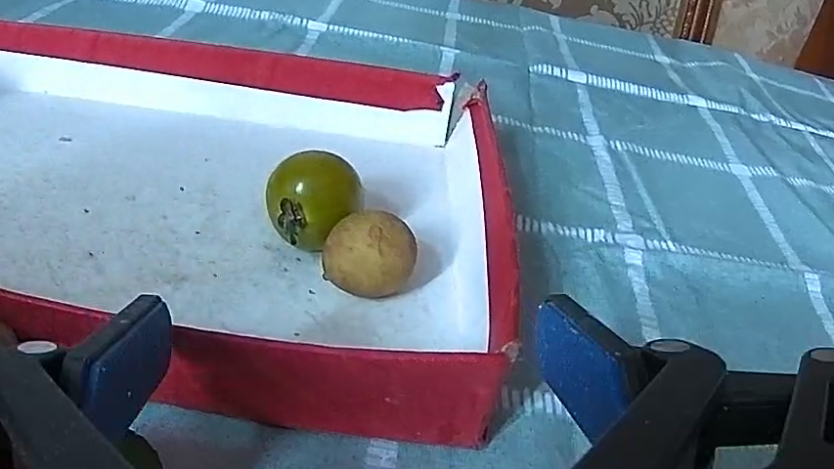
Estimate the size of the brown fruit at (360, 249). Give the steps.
True size ≈ 2.9 cm
Edges: (327, 239), (413, 267)
Size in pixels = √((413 - 327)² + (267 - 239)²) = 90 px
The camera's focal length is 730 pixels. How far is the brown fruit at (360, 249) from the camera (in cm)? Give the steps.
Distance from the camera = focal length · true size / size in pixels = 730 · 2.9 / 90 = 23.5 cm
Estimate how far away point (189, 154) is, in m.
0.305
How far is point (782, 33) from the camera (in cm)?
100.2
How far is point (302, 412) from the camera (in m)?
0.177
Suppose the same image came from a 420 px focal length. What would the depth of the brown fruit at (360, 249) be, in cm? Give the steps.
Distance from the camera = focal length · true size / size in pixels = 420 · 2.9 / 90 = 13.5 cm
